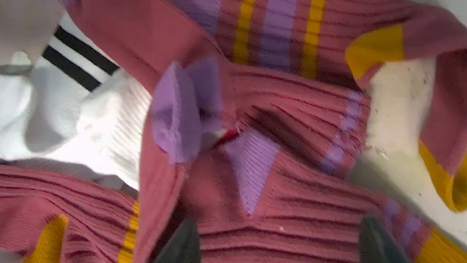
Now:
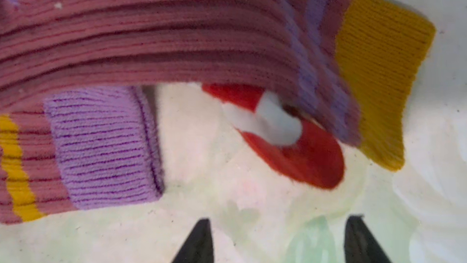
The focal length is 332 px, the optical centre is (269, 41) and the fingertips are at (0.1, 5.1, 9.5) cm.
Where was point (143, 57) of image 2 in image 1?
out of view
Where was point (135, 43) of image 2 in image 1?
out of view
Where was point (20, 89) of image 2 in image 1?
out of view
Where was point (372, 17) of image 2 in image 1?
[441, 252]
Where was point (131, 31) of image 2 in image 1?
[322, 258]
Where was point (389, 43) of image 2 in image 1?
out of view
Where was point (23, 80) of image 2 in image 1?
out of view
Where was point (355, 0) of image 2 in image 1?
[431, 237]
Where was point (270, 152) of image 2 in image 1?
out of view
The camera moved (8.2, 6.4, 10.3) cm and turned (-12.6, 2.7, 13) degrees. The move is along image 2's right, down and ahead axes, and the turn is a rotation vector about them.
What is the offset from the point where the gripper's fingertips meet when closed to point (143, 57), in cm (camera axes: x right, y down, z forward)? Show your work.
Match in image 1: out of view, so can't triangulate
Estimated depth ≈ 10.6 cm
Right of the camera = (x - centre x) · depth / focal length = (143 - 269) · 10.6 / 332 = -4.0 cm
Down from the camera = (y - centre y) · depth / focal length = (57 - 41) · 10.6 / 332 = 0.5 cm
From the fingertips = (right, down, depth) - fingertips = (-4.0, 0.5, 10.6) - (0.1, 5.1, 9.5) = (-4.1, -4.6, 1.1) cm
Between the fingers? no
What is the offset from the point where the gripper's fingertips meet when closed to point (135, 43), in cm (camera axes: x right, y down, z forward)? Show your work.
Match in image 1: out of view, so can't triangulate
Estimated depth ≈ 10.6 cm
Right of the camera = (x - centre x) · depth / focal length = (135 - 269) · 10.6 / 332 = -4.3 cm
Down from the camera = (y - centre y) · depth / focal length = (43 - 41) · 10.6 / 332 = 0.1 cm
From the fingertips = (right, down, depth) - fingertips = (-4.3, 0.1, 10.6) - (0.1, 5.1, 9.5) = (-4.4, -5.0, 1.1) cm
Between the fingers? no
